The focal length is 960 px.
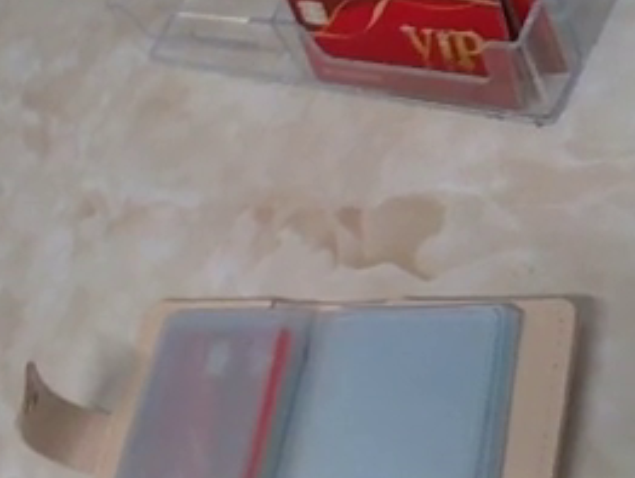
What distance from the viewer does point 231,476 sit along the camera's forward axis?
0.898ft

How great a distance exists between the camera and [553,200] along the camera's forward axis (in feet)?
0.87

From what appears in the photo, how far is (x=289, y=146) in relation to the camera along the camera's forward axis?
1.102ft

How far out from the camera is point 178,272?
0.34 m

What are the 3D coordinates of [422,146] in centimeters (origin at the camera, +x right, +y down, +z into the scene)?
(3.3, -2.8, 30.1)

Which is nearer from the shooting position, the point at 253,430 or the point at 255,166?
the point at 253,430

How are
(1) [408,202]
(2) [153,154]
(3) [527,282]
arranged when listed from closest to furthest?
(3) [527,282]
(1) [408,202]
(2) [153,154]

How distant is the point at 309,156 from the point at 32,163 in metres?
0.16

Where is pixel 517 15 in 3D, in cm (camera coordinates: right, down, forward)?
(5.5, -6.1, 26.5)

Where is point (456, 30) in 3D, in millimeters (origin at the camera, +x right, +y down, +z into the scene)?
(40, -60, 278)

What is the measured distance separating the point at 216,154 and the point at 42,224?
0.305ft

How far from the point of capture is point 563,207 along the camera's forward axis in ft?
0.86

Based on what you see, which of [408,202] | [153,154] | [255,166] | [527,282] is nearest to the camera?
[527,282]

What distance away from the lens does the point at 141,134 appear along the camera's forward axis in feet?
1.28

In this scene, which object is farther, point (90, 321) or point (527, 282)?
point (90, 321)

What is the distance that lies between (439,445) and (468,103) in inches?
4.31

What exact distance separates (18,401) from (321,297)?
13.6 centimetres

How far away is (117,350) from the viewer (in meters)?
0.34

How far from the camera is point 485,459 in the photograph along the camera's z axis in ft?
0.76

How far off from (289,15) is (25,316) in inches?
6.18

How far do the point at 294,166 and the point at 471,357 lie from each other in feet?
0.36

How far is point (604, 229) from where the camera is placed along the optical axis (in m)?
0.25

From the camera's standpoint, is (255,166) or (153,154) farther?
(153,154)
